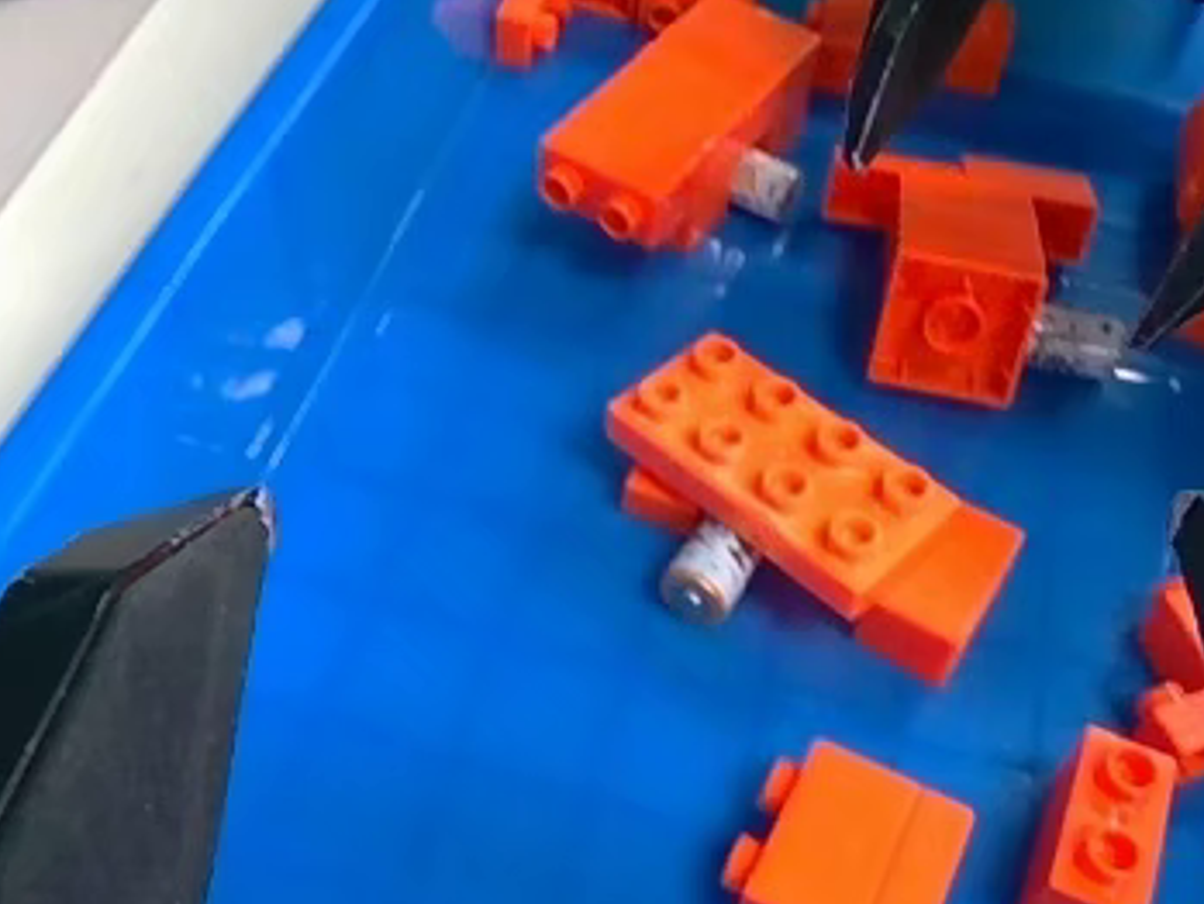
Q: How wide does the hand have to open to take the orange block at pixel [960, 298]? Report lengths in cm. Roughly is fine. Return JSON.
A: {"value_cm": 3}
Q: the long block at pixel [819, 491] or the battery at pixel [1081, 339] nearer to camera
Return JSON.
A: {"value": "long block"}
